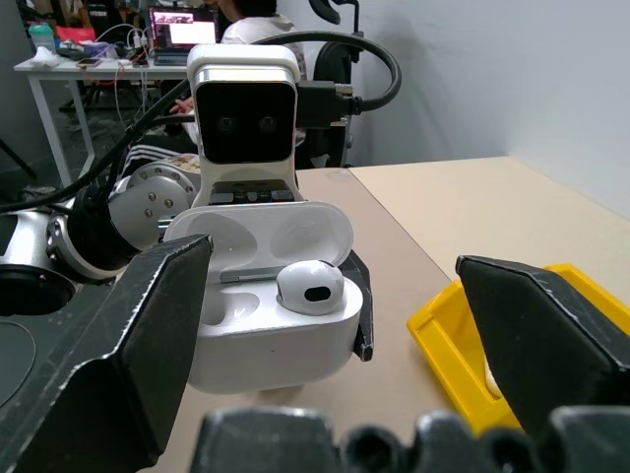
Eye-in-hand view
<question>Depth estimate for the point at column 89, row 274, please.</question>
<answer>27.1 cm</answer>
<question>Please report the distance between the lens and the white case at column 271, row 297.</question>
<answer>11.7 cm</answer>
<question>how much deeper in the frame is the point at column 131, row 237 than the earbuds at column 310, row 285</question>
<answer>15.0 cm</answer>
